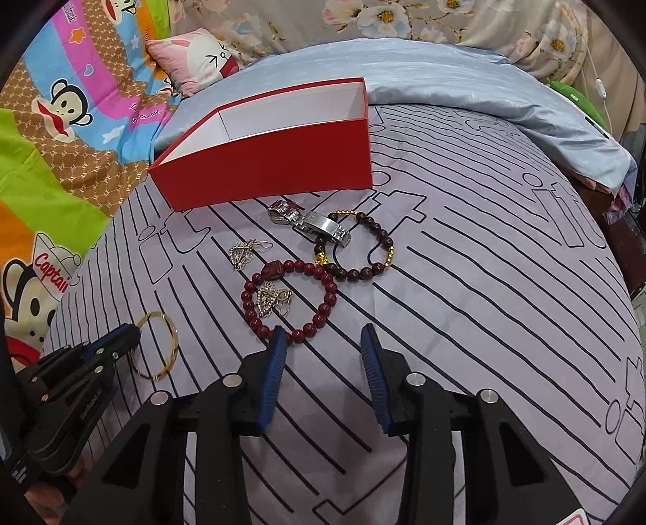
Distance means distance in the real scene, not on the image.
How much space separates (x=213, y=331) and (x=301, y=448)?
0.318ft

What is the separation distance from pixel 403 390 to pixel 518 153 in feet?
1.050

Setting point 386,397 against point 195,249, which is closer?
point 386,397

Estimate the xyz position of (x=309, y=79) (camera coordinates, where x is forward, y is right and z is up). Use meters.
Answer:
(0.402, -0.030, 0.393)

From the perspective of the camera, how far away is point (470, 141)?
0.239m

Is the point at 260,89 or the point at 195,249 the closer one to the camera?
the point at 195,249

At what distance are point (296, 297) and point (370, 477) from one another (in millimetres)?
119

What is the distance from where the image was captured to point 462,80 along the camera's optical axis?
339mm

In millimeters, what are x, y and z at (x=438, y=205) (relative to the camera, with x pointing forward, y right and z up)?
(186, 94, 55)

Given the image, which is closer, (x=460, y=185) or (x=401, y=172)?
(x=460, y=185)

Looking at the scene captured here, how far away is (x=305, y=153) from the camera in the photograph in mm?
186

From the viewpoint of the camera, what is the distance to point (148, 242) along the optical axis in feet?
0.769

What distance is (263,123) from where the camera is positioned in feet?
1.083

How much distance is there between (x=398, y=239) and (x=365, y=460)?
14.3 cm

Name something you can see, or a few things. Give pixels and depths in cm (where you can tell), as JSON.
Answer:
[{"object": "silver watch", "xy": [313, 222], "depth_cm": 17.6}, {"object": "dark bead bracelet", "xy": [382, 250]}, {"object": "gold earring", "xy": [271, 300], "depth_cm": 16.3}, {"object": "red bead bracelet", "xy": [330, 300]}, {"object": "light blue quilt", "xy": [444, 77], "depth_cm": 35.4}, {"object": "bangle", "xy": [173, 347]}]

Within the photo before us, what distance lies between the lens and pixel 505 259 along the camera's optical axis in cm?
14.5

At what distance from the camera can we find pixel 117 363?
15.3 cm

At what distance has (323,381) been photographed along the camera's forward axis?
129 mm
